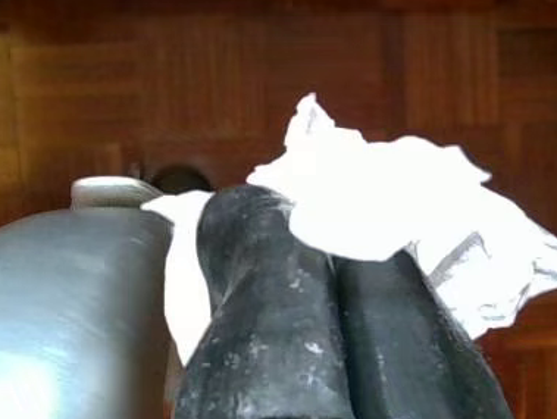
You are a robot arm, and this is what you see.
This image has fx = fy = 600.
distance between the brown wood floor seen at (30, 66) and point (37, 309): 59.4 cm.
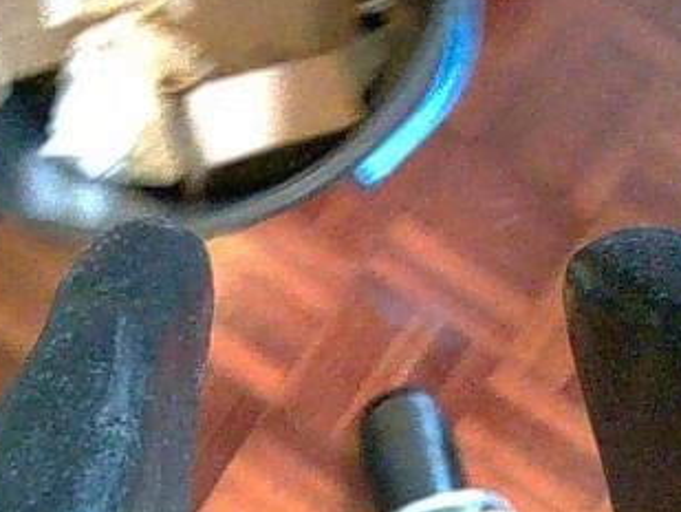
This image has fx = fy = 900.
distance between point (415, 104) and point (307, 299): 31.2 cm.
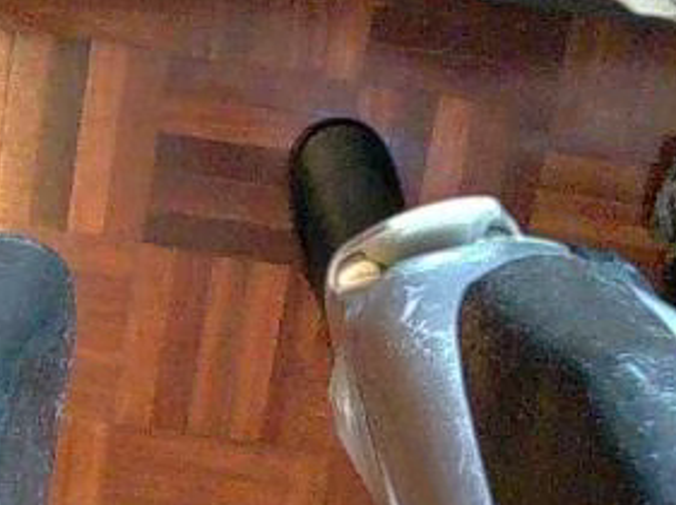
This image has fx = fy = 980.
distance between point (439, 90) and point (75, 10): 24.6 cm.
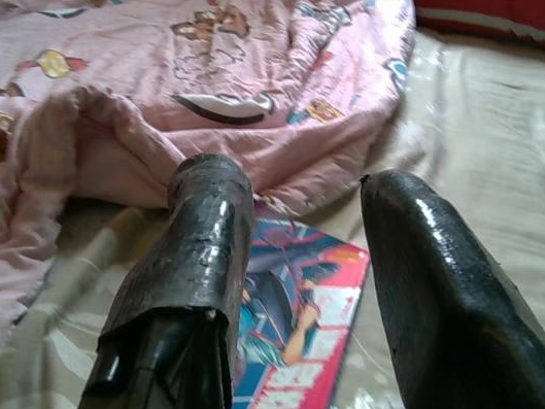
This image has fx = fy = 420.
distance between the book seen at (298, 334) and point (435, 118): 46.7 cm.
